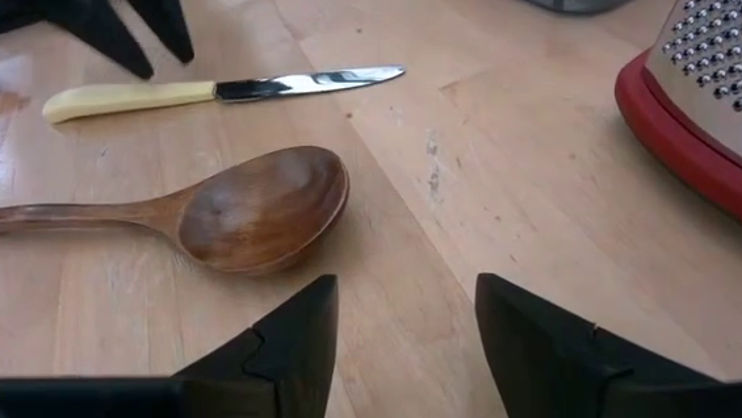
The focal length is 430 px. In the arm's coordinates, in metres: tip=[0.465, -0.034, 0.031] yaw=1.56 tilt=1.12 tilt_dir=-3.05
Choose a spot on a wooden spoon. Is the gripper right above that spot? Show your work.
Wooden spoon: at (259, 208)
Going straight down, the gripper lands at: (420, 342)
Error right in the image ≈ -0.049 m
Error up in the image ≈ 0.045 m
Image right, in the arm's axes = (cos(yaw), sin(yaw)) = (cos(1.56), sin(1.56)) = (0.011, 1.000)
Image up, in the arm's axes = (-sin(yaw), cos(yaw)) = (-1.000, 0.011)
Move = error right × image right + error up × image up = -0.049 × (0.011, 1.000) + 0.045 × (-1.000, 0.011) = (-0.046, -0.049) m
New position = tip + move = (0.465, -0.034) + (-0.046, -0.049) = (0.419, -0.083) m
Length of the move = √((-0.046)² + (-0.049)²) = 0.067 m
Lined up (within 0.02 m)? 0.067 ≥ 0.02, so no
